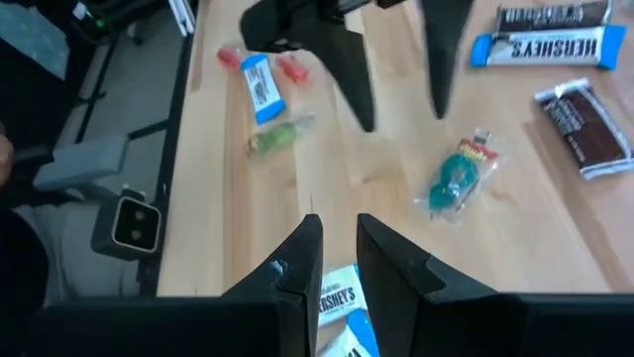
Prompt: To get my fingers lined up with the teal candy at x=446, y=191, which way and how far do I move sideways? Report lengths in inches.
Response: 3.1in right

Prompt: How far forward is the teal candy at x=446, y=191, measured from the fingertips along where the gripper points? Report lengths in inches.
Response: Approx. 4.3in

